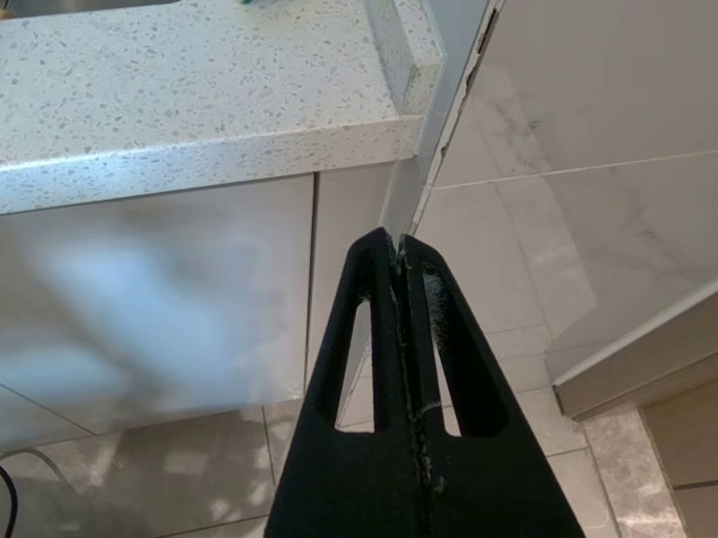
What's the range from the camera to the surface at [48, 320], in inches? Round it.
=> 20 in from the camera.
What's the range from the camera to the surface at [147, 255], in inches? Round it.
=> 17 in from the camera.
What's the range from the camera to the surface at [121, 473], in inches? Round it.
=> 41 in from the camera.
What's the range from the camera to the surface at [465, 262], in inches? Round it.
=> 20 in from the camera.
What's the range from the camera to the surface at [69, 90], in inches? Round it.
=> 13 in from the camera.
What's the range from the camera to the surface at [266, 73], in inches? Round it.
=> 13 in from the camera.
